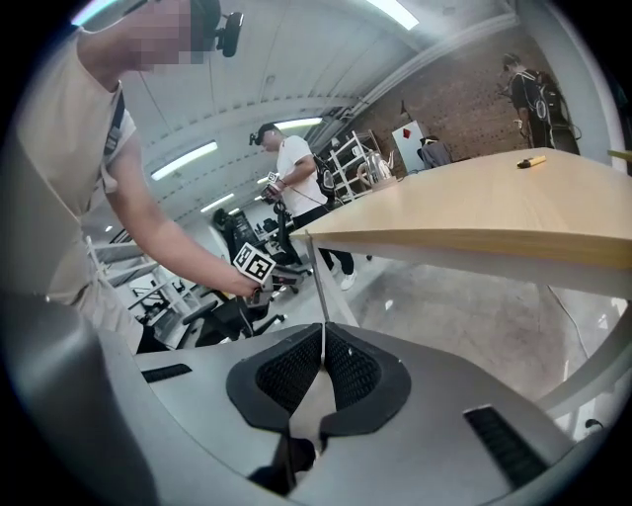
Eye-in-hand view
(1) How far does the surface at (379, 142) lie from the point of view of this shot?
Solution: 289.5 centimetres
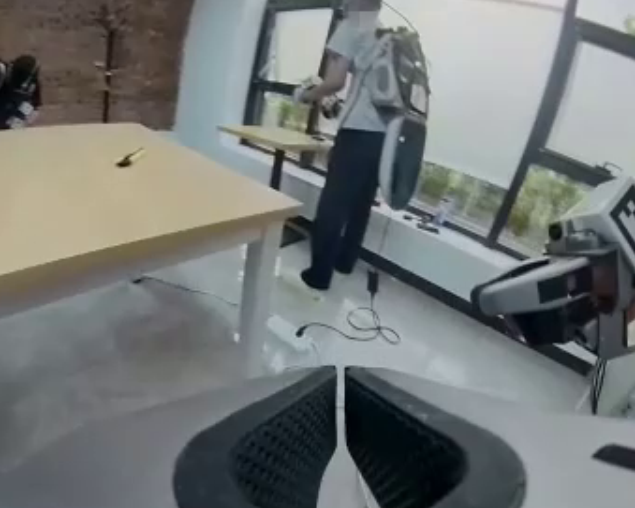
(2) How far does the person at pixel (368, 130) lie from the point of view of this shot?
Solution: 121.3 centimetres
